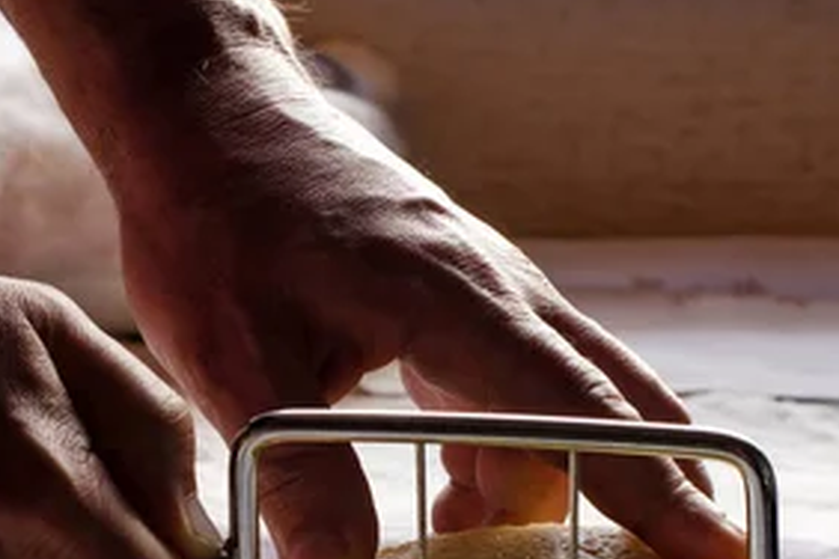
(1) Let me know the depth of the spot at pixel (x=165, y=84).
Solution: Estimated at 0.918 m.
(2) is the camera less than 0.5 m away from the cheese wire slicer seen at (x=501, y=432)
Write 1 for yes and 0 for no.
Solution: 0
(3) distance from camera to the spot at pixel (x=4, y=474)?
Solution: Around 0.742 m.
